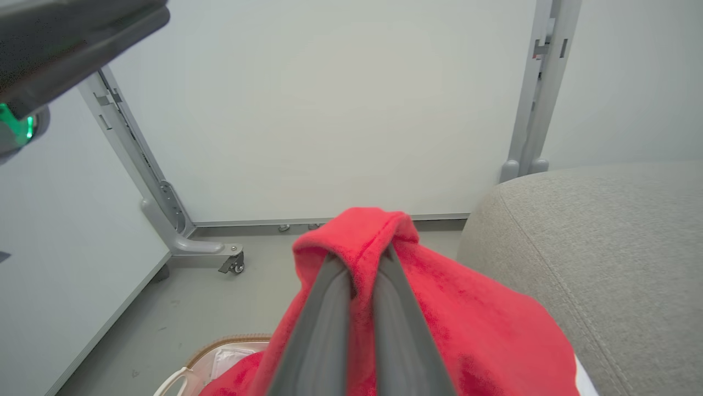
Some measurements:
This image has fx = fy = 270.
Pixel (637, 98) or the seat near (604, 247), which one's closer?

The seat near (604, 247)

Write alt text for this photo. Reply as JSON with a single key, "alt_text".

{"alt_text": "A gripper holding a red cloth, with white panels on a wheeled frame behind and a grey upholstered surface to the right."}

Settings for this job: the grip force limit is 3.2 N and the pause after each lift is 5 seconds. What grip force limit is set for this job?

The grip force limit is 3.2 N.

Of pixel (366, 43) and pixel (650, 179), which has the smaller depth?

Pixel (650, 179)

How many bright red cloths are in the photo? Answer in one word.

One

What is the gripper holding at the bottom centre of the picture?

A red cloth

